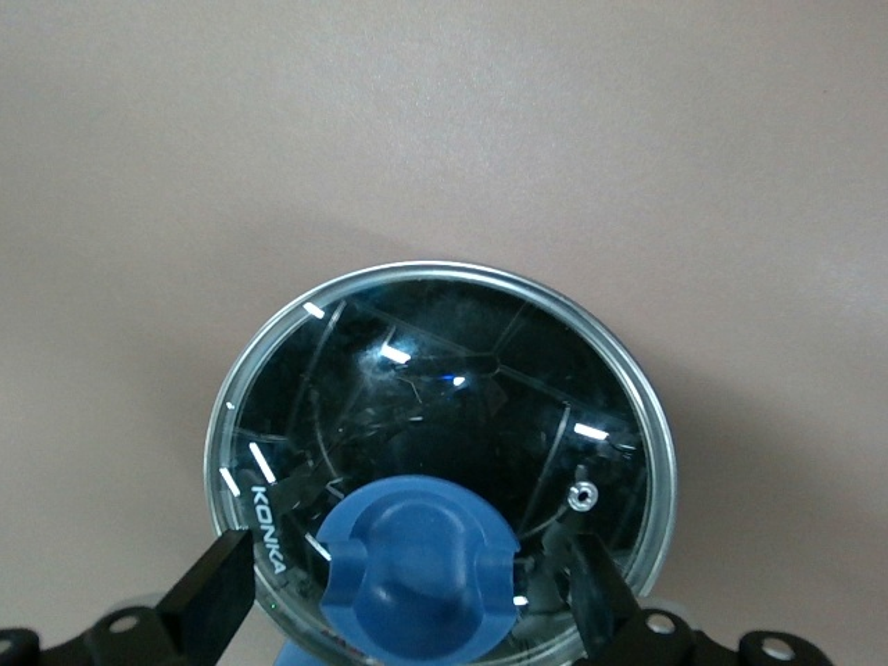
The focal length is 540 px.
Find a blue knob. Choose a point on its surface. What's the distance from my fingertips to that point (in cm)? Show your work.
Where the fingertips would meet: at (414, 542), depth ≈ 16.4 cm
Blue knob: at (416, 562), depth ≈ 16.5 cm
Forward = object depth - fingertip depth = 16.5 - 16.4 = 0.1 cm
Right of the fingertips ≈ 0.1 cm
Down from the fingertips ≈ 0.7 cm
Straight-line distance = √(forward² + right² + down²) = √(0.1² + 0.1² + 0.7²) = 0.7 cm
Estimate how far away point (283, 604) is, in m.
0.216
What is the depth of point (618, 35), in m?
0.239
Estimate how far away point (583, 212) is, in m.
0.256
